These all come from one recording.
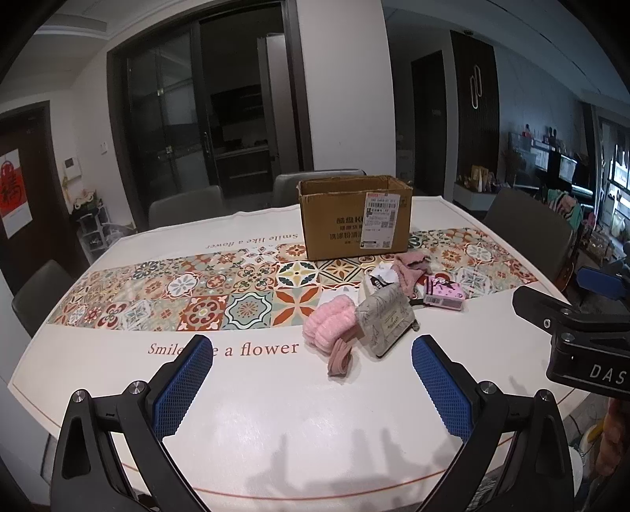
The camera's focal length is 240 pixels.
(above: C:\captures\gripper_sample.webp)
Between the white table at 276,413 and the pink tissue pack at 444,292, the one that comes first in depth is the white table.
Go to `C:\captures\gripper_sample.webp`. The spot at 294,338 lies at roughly 35.6 cm from the camera.
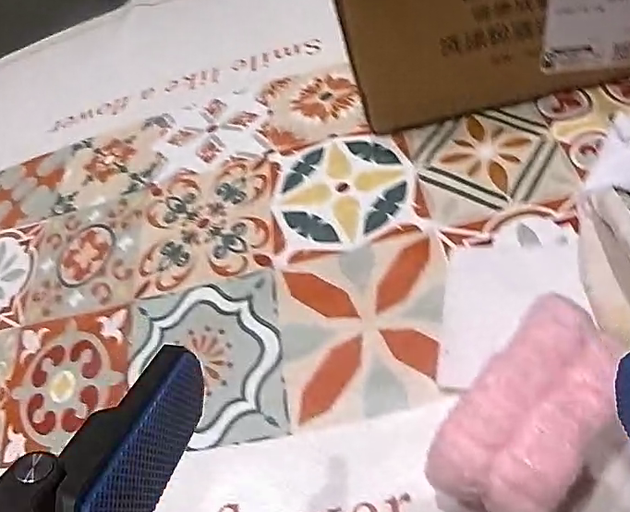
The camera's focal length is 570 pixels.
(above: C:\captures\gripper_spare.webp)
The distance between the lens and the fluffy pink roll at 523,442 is 17.4 cm.
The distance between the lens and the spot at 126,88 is 49.8 cm.
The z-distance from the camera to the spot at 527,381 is 18.3 cm.
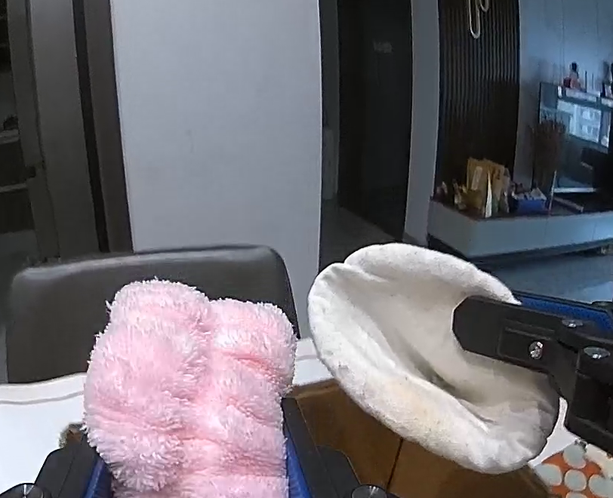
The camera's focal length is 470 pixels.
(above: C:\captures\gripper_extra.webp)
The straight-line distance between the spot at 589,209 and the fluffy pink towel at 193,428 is 326.1 cm.
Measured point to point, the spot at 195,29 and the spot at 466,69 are 177.4 cm apart.
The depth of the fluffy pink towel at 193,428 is 8.0 cm.
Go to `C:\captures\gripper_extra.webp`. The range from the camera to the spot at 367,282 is 17.0 cm.
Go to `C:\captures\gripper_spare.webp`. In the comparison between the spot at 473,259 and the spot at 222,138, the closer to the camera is the spot at 473,259.
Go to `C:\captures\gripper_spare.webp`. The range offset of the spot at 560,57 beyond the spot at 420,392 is 6.7 cm.
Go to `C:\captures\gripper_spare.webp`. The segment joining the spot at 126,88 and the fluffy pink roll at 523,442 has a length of 46.0 cm.
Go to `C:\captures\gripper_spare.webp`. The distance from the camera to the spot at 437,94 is 33.1 cm.
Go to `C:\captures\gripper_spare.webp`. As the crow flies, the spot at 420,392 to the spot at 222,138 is 24.3 cm.
